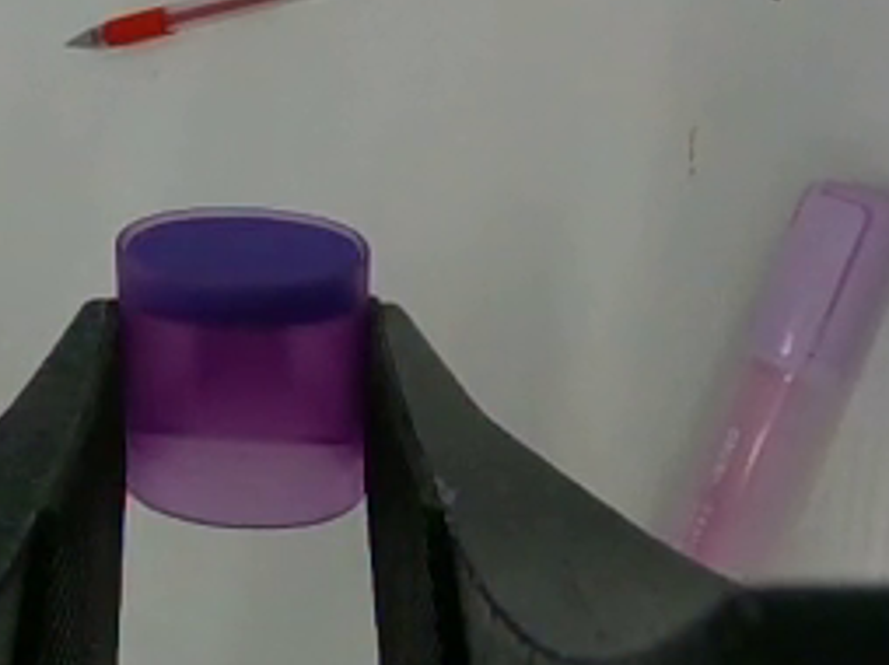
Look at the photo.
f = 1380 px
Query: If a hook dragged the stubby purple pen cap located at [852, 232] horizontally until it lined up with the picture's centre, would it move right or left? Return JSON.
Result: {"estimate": "left"}
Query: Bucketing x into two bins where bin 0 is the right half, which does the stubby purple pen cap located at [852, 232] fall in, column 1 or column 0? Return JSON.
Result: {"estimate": "column 0"}
